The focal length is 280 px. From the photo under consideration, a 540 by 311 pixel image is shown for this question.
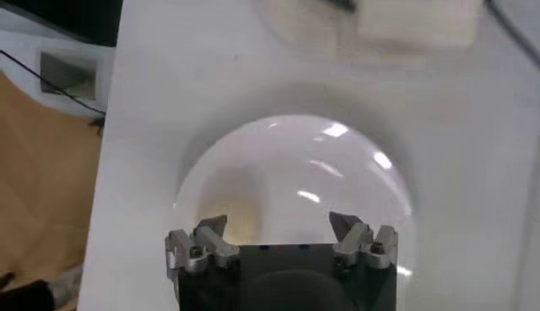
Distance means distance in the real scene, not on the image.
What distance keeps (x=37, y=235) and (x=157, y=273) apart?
1.079 m

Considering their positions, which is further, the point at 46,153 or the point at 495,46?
the point at 46,153

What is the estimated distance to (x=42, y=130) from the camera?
1.082 m

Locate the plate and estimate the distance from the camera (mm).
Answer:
[296, 168], 368 mm

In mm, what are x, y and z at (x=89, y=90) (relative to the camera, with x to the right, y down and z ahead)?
(-633, -244, 953)

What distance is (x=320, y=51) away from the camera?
373 millimetres

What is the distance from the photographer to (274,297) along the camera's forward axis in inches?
4.78

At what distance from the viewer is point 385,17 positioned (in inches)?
6.98

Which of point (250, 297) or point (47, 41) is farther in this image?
point (47, 41)

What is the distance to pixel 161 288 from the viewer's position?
0.369m

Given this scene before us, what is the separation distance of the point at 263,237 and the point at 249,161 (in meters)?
0.103

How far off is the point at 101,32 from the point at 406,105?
869 mm

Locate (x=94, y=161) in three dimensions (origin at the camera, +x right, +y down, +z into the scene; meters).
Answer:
(-0.707, 0.005, 1.102)

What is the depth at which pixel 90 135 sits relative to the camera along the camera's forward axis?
109.3 centimetres

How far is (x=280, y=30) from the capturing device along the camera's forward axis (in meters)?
0.371

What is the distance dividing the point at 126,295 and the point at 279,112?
1.042ft

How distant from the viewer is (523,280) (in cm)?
38.8

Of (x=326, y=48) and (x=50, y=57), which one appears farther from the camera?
(x=50, y=57)
